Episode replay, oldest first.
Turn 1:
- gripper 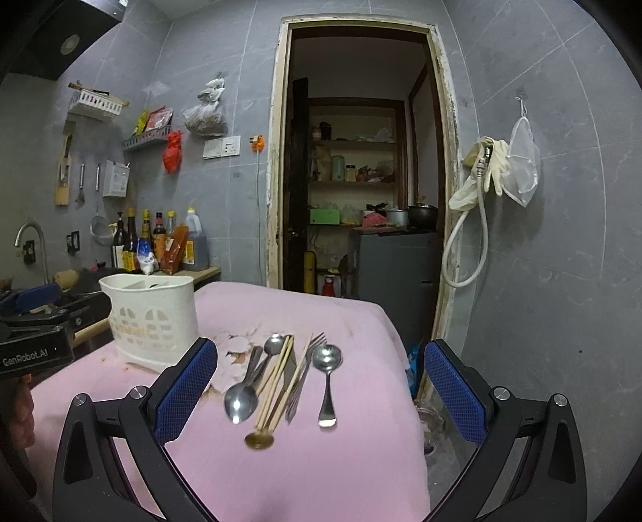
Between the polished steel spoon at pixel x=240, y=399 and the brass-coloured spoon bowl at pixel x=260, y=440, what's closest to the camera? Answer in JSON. {"value": "brass-coloured spoon bowl"}
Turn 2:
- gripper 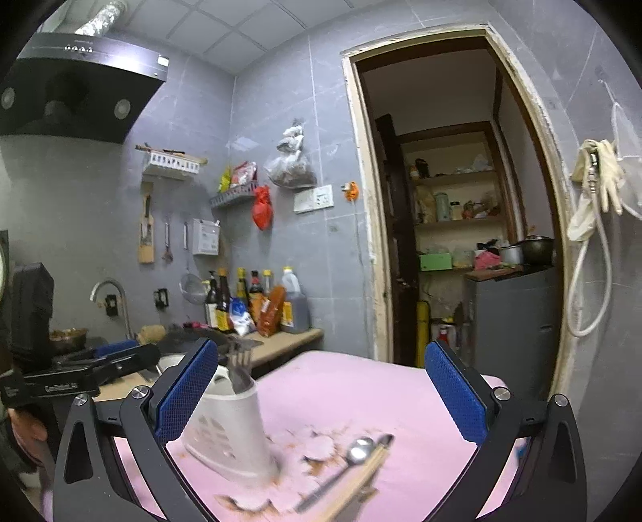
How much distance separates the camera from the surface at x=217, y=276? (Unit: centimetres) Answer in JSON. {"value_cm": 102.0}
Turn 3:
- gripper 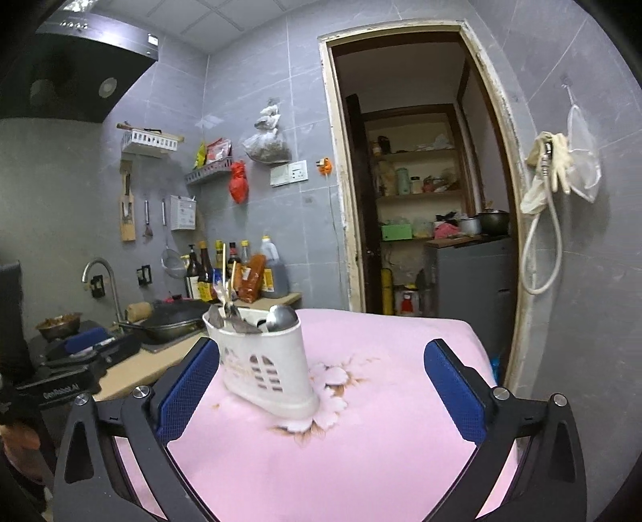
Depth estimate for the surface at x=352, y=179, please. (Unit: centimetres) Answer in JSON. {"value_cm": 93.4}
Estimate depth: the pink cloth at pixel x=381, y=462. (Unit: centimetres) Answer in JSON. {"value_cm": 18.7}
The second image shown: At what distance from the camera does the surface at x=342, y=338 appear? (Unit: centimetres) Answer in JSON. {"value_cm": 90.6}
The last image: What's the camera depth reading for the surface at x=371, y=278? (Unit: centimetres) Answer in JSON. {"value_cm": 164.8}
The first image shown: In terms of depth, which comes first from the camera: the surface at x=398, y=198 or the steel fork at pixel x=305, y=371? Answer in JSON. {"value": "steel fork at pixel x=305, y=371"}
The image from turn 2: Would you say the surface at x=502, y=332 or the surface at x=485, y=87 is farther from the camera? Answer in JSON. {"value": "surface at x=485, y=87"}
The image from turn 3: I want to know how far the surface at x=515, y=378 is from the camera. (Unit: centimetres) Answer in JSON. {"value_cm": 73.5}
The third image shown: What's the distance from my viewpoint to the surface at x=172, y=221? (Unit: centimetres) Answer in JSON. {"value_cm": 98.2}
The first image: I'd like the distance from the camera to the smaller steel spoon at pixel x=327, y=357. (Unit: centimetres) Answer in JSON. {"value_cm": 32.8}
